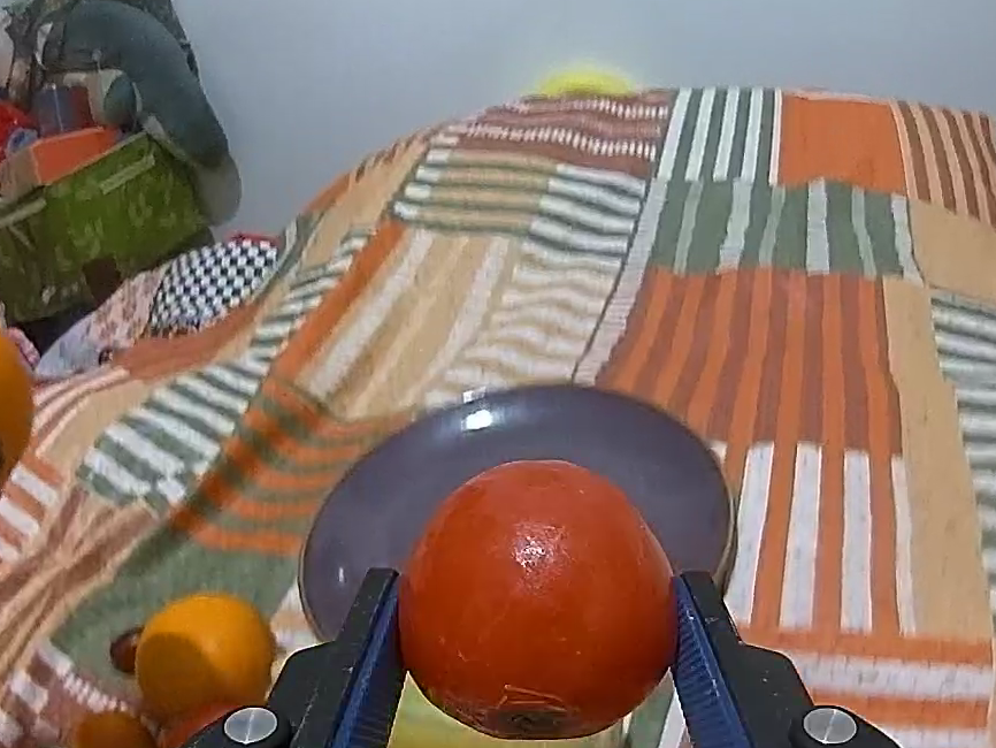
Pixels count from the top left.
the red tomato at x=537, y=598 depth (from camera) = 4in
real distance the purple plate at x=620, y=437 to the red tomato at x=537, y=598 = 10in
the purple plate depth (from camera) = 14in
